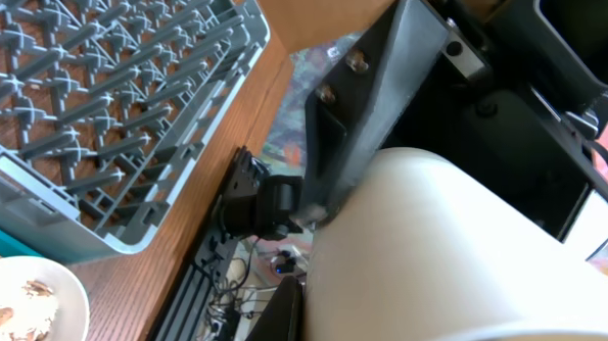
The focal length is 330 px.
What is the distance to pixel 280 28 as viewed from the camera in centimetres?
83.1

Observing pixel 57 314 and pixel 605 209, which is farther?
pixel 57 314

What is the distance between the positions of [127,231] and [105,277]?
0.09 meters

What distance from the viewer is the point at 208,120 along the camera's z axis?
1.470ft

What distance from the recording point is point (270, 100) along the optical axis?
2.520 feet

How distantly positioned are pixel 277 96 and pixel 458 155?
2.263 feet

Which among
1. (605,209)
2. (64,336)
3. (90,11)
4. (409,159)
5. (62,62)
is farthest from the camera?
(90,11)

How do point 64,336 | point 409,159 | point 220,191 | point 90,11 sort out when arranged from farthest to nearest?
1. point 220,191
2. point 90,11
3. point 64,336
4. point 409,159

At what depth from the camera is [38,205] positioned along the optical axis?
10.09 inches

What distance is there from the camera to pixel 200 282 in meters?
0.47

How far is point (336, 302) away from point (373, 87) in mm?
65

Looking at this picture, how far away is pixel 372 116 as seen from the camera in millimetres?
99

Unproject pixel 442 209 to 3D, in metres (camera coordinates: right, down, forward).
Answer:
(0.030, 0.009, 0.072)

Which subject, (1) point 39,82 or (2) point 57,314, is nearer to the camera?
(2) point 57,314

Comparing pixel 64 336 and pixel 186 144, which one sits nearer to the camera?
pixel 64 336

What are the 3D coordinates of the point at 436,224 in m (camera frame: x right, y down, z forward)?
(0.027, 0.011, 0.067)

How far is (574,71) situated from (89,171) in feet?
1.39

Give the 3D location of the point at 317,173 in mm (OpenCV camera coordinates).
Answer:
(4, 1, 107)

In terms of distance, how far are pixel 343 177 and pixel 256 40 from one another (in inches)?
22.64

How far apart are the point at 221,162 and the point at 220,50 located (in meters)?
0.20

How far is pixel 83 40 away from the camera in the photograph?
38.5 centimetres

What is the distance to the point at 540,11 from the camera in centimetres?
10.6

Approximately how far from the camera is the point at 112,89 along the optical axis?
0.40m
